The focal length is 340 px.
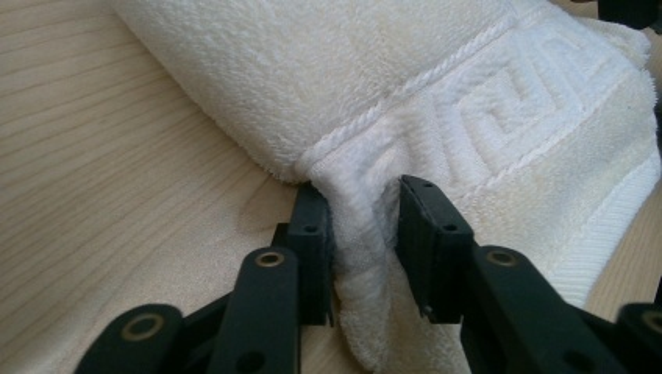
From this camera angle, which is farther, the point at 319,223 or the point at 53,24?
the point at 53,24

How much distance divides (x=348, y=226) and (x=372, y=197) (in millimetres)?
11

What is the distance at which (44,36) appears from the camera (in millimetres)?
120

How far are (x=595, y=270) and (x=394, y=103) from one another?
90 mm

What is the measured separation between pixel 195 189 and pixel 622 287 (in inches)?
6.71

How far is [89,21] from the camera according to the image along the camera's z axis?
0.129 m

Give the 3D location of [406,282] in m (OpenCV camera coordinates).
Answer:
(0.020, 0.025, 0.089)

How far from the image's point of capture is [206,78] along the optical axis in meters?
0.088

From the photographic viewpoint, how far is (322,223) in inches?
3.08

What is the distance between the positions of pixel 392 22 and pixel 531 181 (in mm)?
68

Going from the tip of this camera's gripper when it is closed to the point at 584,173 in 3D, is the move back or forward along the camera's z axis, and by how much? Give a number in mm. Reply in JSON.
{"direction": "forward", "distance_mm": 22}

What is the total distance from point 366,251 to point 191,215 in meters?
0.056

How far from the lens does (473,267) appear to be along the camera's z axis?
68mm

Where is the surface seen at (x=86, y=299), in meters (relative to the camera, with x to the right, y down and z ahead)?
(-0.064, 0.030, 0.088)

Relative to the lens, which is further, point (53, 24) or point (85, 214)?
point (53, 24)

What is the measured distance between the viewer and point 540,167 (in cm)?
12.5

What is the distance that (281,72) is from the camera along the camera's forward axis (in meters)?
0.090

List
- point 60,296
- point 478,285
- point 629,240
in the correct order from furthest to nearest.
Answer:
point 629,240
point 60,296
point 478,285

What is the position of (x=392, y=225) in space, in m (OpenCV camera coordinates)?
(0.018, 0.011, 0.094)

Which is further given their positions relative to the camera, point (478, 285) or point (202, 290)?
point (202, 290)

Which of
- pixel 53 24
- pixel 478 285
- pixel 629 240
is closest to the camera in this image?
pixel 478 285

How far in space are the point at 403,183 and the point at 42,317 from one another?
9.8cm

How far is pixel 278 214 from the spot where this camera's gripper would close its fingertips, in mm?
28

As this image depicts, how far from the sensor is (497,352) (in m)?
0.061

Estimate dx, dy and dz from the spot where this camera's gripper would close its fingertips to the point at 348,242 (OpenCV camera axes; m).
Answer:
(-0.006, 0.008, -0.024)

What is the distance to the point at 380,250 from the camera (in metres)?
0.090

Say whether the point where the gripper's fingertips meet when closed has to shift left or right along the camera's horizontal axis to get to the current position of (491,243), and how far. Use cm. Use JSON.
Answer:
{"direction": "right", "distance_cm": 3.7}
